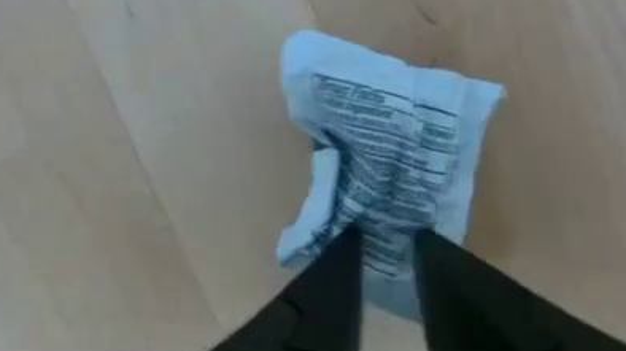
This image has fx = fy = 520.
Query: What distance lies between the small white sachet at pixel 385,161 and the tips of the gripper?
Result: Close to 23 millimetres.
